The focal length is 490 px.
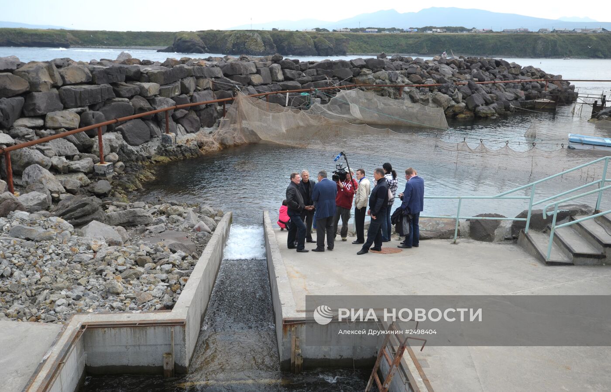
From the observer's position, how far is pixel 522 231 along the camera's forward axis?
9.59 meters

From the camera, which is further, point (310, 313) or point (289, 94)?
point (289, 94)

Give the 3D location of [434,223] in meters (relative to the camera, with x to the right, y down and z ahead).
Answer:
(2.90, 0.62, 11.14)

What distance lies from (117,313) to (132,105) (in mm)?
15487

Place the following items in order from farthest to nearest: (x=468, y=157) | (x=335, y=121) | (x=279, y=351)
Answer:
(x=335, y=121)
(x=468, y=157)
(x=279, y=351)

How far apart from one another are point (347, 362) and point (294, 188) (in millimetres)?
3696

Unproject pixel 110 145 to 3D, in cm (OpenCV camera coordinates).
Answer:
(-723, -188, 1827)

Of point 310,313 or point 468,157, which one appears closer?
point 310,313

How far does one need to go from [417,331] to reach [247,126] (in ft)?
57.3

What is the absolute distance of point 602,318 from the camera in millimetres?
6266

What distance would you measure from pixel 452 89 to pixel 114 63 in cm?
2518

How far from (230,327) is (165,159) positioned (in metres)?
13.4

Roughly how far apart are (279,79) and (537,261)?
81.3 ft

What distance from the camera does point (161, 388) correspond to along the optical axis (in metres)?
6.15

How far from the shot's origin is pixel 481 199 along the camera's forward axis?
14273 millimetres

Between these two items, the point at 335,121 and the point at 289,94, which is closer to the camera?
the point at 335,121

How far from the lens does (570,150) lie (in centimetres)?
1702

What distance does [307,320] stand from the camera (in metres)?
6.28

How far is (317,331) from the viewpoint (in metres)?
6.36

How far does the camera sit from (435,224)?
1105cm

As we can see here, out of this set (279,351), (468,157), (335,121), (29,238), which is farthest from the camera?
(335,121)

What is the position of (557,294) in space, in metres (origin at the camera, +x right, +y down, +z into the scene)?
(3.55, 1.39, 6.93)

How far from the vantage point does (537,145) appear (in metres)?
23.5
